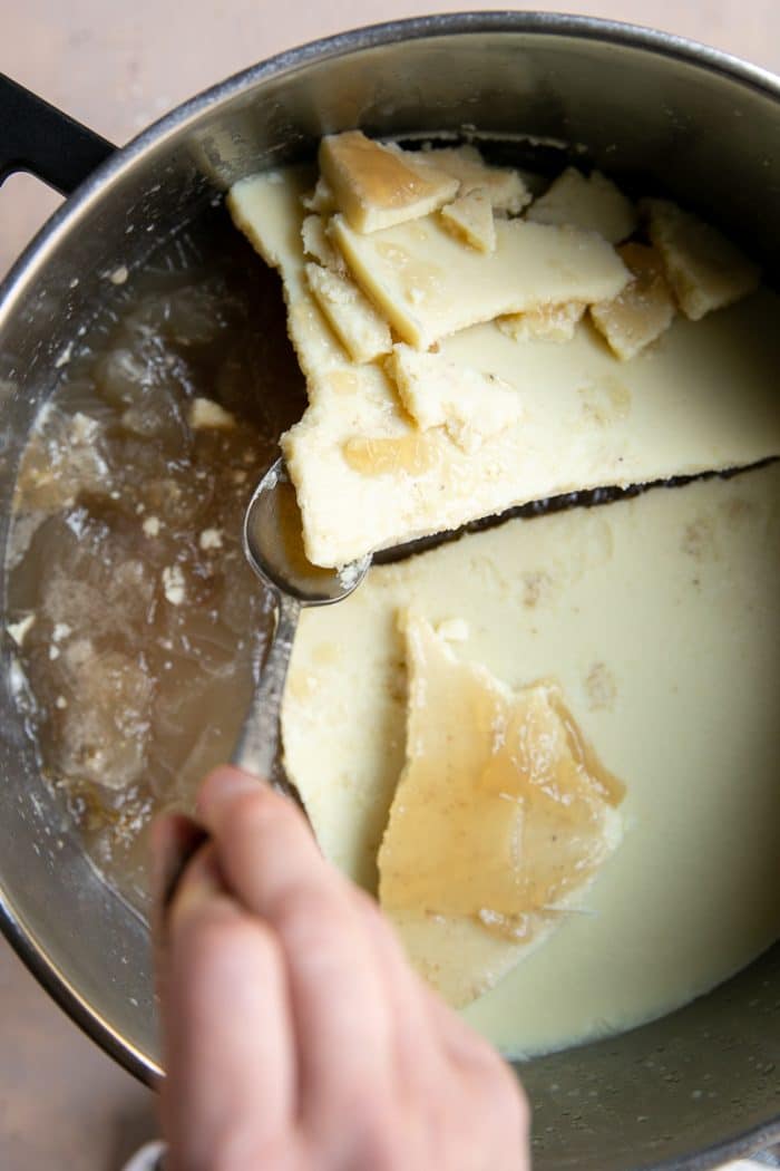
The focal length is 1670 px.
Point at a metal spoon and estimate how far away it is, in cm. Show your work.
Pixel: (291, 594)
Opposite edges: (265, 777), (282, 460)
Size in the image = sqrt((282 - 265)**2 + (777 - 460)**2) = 317 px
Actual size ~ 8.6 cm
Distance = focal length * actual size / size in the image = 1670 * 8.6 / 317 = 45.3 cm
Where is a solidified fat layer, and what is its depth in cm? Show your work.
Pixel: (471, 277)
Opposite edges: (352, 274), (625, 270)
Size in the image = sqrt((625 - 352)**2 + (274 - 270)**2) = 273 px
Actual size ~ 7.3 cm
Distance = focal length * actual size / size in the image = 1670 * 7.3 / 273 = 44.7 cm
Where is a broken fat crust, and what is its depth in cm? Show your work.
Pixel: (480, 337)
Opposite edges: (289, 319), (766, 366)
Size in the image = sqrt((766 - 289)**2 + (366 - 319)**2) = 479 px
Actual size ~ 12.9 cm
Distance = focal length * actual size / size in the image = 1670 * 12.9 / 479 = 45.0 cm
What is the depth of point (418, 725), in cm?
45.0
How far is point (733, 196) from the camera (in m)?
0.460
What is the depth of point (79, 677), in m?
0.466
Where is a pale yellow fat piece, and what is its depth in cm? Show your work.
Pixel: (487, 811)
Opposite edges: (479, 666), (483, 989)
Size in the image = sqrt((483 - 479)**2 + (989 - 666)**2) = 323 px
Actual size ~ 8.7 cm
Distance = focal length * actual size / size in the image = 1670 * 8.7 / 323 = 45.0 cm
